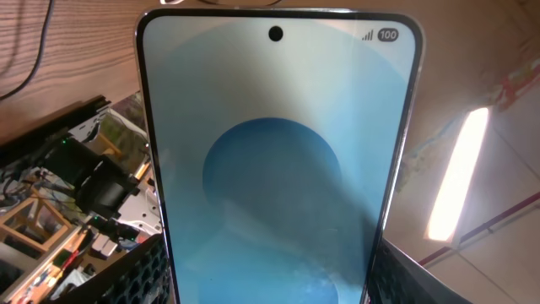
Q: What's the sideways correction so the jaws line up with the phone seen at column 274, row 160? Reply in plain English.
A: Approximately 0.002 meters to the right.
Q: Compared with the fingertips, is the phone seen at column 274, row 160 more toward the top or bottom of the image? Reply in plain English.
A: The phone seen at column 274, row 160 is nearer the top of the image than the fingertips.
